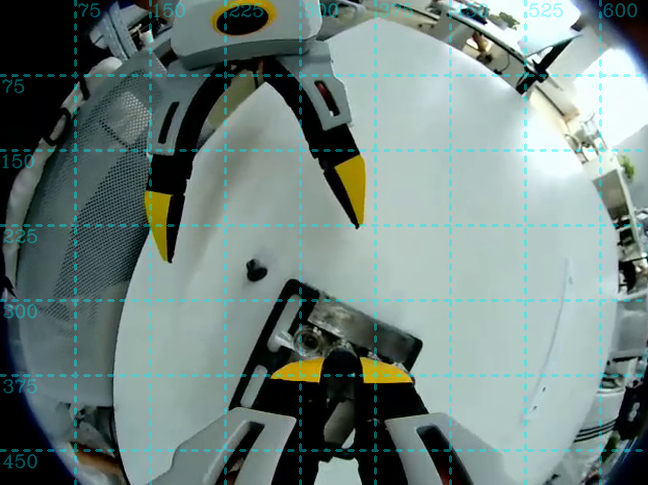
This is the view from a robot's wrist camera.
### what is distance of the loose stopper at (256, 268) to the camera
18cm

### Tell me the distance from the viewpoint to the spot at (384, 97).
25cm

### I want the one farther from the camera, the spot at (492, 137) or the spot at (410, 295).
The spot at (492, 137)

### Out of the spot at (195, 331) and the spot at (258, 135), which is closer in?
The spot at (195, 331)

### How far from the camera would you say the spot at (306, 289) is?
19cm

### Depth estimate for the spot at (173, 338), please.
18cm

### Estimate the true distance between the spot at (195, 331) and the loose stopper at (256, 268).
10cm

